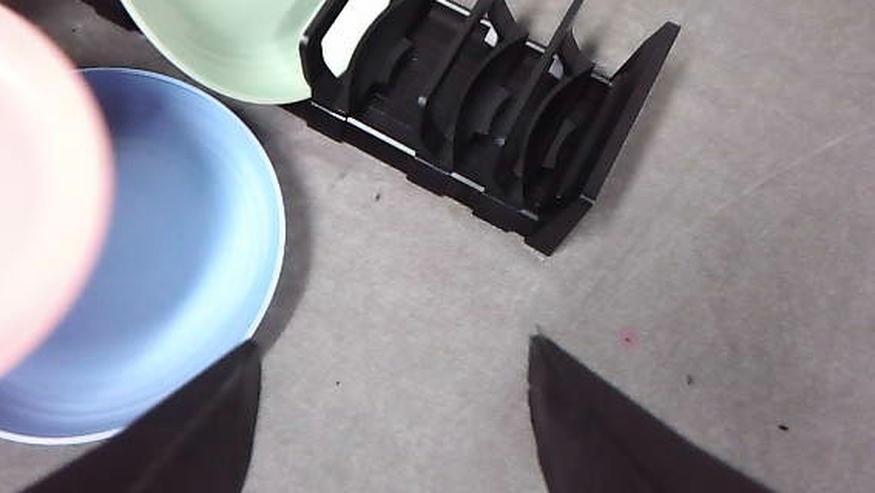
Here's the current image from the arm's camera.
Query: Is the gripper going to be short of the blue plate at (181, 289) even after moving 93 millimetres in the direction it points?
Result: yes
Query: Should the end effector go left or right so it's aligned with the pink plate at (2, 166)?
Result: left
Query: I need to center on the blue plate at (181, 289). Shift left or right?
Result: left
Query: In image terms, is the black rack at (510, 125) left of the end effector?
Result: no
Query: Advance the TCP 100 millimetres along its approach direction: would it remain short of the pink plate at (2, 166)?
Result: yes
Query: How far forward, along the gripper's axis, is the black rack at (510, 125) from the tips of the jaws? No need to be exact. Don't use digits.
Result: two hundred twenty-two millimetres
